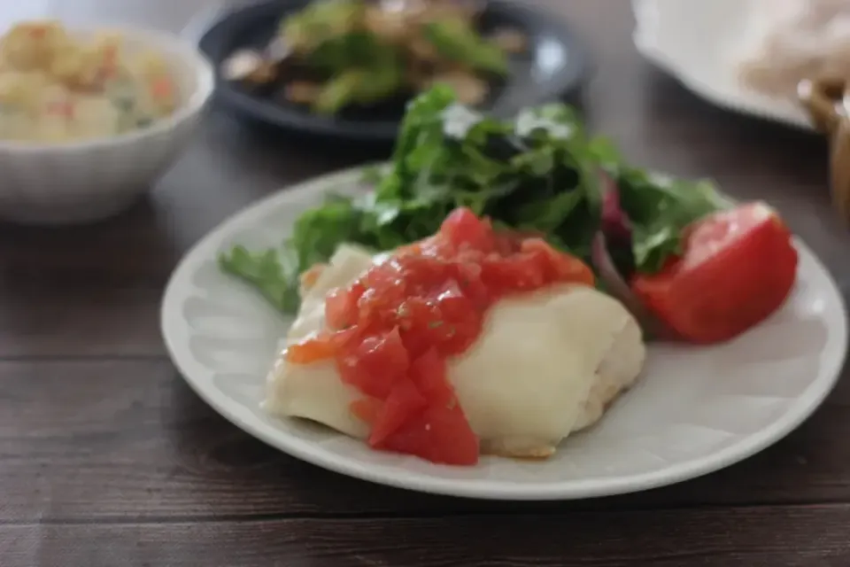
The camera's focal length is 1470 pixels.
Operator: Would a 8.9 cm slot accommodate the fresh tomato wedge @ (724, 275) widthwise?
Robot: Yep.
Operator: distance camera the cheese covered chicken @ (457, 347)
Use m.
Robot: 0.443
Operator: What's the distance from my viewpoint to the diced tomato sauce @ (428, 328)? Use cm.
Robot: 44.2
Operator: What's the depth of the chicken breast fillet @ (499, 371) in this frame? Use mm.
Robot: 441
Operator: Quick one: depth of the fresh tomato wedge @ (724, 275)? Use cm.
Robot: 49.0
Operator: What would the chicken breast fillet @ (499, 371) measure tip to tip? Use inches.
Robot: 4.3
